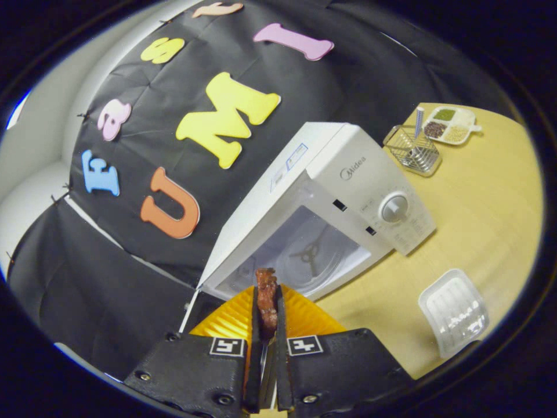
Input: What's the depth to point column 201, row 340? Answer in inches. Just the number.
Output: 2.2
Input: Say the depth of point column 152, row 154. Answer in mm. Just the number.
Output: 634
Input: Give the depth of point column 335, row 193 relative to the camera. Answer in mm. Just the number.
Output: 196
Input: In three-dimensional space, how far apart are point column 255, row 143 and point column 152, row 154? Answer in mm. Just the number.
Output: 460
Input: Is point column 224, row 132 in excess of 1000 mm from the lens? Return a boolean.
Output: False
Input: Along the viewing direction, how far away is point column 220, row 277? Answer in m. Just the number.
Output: 0.318
